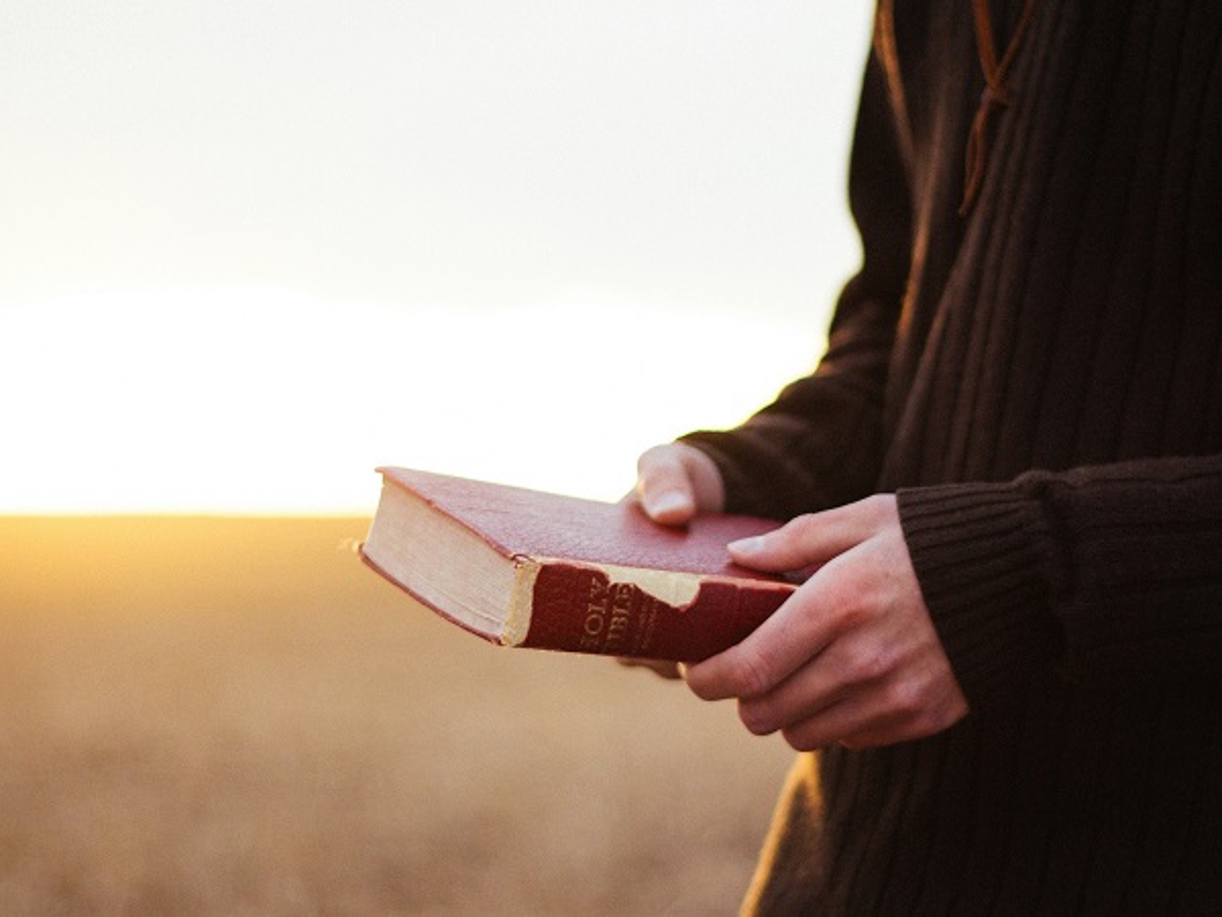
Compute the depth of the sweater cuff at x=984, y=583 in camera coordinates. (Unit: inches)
Looks like 27.9 inches.

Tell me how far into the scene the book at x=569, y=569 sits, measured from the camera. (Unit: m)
I'd estimate 0.687 meters.

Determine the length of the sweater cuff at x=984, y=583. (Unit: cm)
Probably 8.6 centimeters.

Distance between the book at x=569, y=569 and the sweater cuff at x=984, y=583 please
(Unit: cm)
About 16.9 centimeters.

